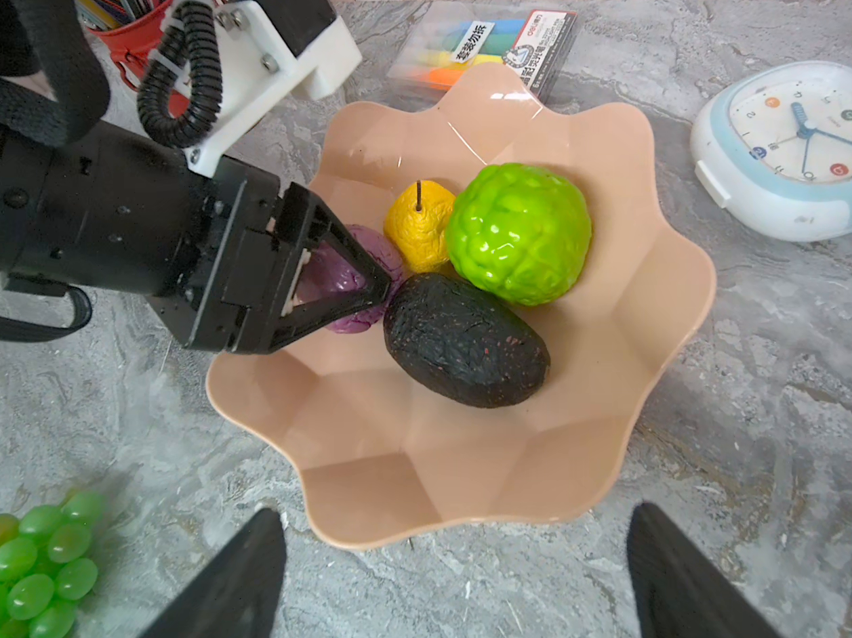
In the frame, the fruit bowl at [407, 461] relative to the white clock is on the left.
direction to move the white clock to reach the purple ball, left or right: left
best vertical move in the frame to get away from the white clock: down
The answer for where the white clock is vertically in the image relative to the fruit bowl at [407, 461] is up.
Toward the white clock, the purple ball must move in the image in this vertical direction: up.
